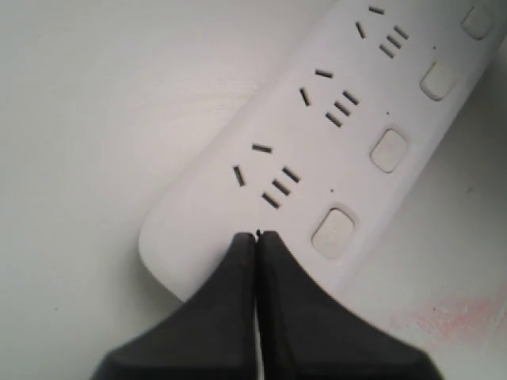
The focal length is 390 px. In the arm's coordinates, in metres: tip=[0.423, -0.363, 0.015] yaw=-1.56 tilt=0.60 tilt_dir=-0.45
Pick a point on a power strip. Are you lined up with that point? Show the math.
Power strip: at (319, 160)
Going straight down, the gripper lands at: (227, 267)
Gap right in the image ≈ 0.030 m
Gap up in the image ≈ 0.042 m
Image right, in the arm's axes = (cos(yaw), sin(yaw)) = (cos(-1.56), sin(-1.56)) = (0.011, -1.000)
Image up, in the arm's axes = (-sin(yaw), cos(yaw)) = (1.000, 0.011)
Move = gap right · image right + gap up · image up = 0.030 · (0.011, -1.000) + 0.042 · (1.000, 0.011) = (0.042, -0.030) m
New position = tip + move = (0.423, -0.363) + (0.042, -0.030) = (0.465, -0.393) m
Length of the move = √(0.042² + (-0.030)²) = 0.052 m
Lined up (within 0.02 m)? 0.052 ≥ 0.02, so no
